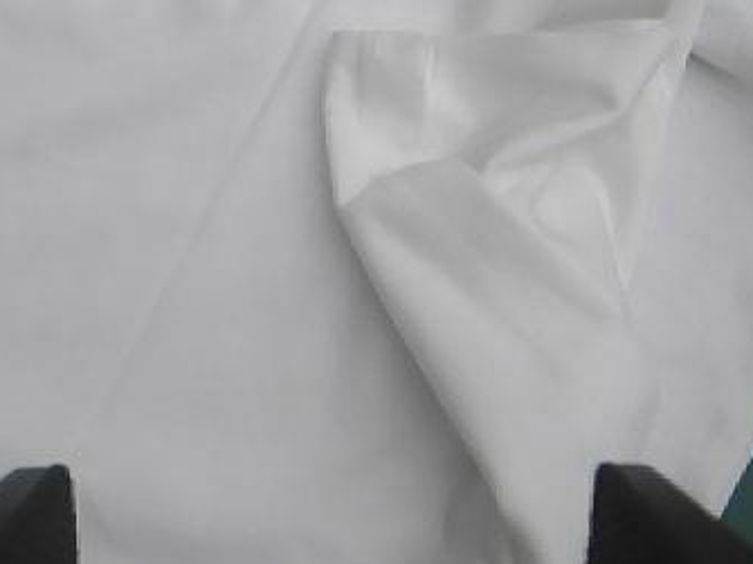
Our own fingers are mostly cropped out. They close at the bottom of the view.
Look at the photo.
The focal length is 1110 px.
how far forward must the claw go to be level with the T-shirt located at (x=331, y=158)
19.6 cm
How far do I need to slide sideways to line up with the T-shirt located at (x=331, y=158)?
0.4 cm to the right
